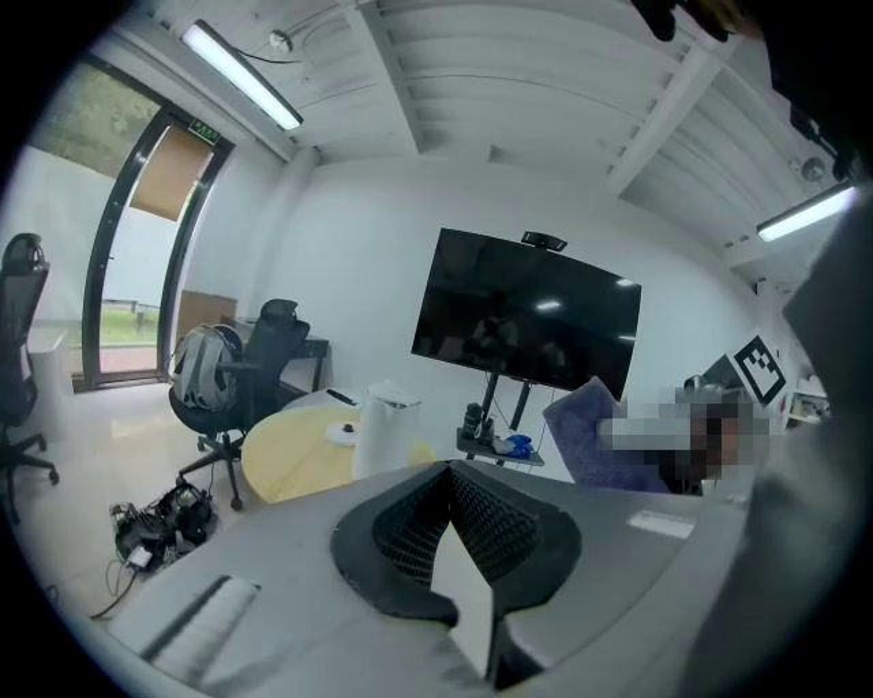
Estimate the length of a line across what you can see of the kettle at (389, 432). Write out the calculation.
True span ≈ 13.1 cm
Opposite edges: (359, 427), (414, 437)
Span in pixels = sqrt((414 - 359)^2 + (437 - 427)^2) = 56 px
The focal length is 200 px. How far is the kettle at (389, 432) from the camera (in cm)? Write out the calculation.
Depth = focal length * true span / span in pixels = 200 * 13.1 / 56 = 46.8 cm
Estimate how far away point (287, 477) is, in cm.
35.7
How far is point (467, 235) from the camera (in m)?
0.986
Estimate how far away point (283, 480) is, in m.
0.344
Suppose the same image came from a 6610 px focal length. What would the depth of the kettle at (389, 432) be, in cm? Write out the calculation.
Depth = focal length * true span / span in pixels = 6610 * 13.1 / 56 = 1546.3 cm
